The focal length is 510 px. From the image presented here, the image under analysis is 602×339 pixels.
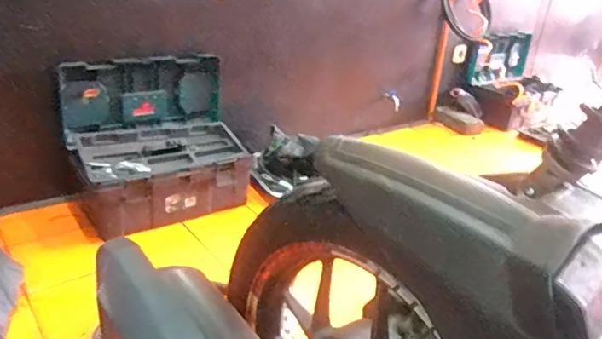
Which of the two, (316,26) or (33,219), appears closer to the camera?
(33,219)

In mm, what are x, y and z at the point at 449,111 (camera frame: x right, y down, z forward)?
(700, -275, 2379)

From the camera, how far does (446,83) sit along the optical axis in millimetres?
2428

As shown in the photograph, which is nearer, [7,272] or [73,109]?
[7,272]

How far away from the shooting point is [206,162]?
139.9 centimetres

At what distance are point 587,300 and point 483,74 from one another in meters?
2.344

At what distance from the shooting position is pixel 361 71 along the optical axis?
213.9 centimetres

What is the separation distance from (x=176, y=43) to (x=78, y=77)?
0.368 metres

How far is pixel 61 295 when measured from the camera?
3.486 ft

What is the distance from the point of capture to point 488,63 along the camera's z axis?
8.242 feet

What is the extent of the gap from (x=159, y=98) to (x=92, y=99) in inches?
7.14

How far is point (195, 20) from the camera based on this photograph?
5.144ft

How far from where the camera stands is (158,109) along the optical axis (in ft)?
4.804

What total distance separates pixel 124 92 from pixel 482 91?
1.682 meters

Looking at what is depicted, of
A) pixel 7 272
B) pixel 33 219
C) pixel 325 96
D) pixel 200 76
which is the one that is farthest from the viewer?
pixel 325 96

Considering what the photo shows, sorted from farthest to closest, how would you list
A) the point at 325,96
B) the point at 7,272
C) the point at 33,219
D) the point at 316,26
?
the point at 325,96, the point at 316,26, the point at 33,219, the point at 7,272

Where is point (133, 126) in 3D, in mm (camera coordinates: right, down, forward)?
(-462, -119, 1393)

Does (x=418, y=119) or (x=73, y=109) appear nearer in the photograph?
(x=73, y=109)

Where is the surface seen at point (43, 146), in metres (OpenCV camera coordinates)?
(-0.716, -0.065, 1.408)

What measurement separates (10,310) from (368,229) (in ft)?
2.725

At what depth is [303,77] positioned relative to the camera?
199.0 cm

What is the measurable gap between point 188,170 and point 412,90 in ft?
4.329

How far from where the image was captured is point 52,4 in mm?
1236
